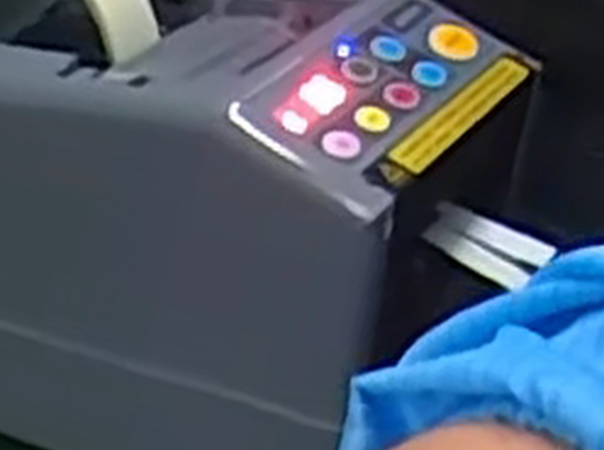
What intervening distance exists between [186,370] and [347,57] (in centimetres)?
9.7

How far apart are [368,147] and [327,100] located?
0.02 metres

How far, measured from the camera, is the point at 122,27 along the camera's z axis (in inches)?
17.76

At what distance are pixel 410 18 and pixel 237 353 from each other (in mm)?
111

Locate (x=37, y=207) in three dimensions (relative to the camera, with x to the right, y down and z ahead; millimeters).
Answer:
(-74, -5, 426)

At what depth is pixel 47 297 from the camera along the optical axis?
17.26 inches

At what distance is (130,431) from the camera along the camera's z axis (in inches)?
17.39

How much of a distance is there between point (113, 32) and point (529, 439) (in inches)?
8.83

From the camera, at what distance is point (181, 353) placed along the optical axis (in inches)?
16.50

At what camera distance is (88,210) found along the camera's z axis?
0.41 meters

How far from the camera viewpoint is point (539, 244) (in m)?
0.42

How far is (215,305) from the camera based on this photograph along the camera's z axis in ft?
1.33

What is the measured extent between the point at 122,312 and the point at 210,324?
30 millimetres

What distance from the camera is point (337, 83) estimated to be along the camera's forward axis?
403 millimetres

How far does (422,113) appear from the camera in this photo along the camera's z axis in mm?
406

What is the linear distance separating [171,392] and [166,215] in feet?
0.19

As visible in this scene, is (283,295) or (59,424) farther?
(59,424)

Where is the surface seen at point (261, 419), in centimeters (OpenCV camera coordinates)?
(-1.1, 5.3, 41.3)

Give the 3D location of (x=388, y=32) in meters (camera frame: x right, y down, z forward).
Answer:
(0.024, -0.054, 0.434)

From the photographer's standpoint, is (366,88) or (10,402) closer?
(366,88)
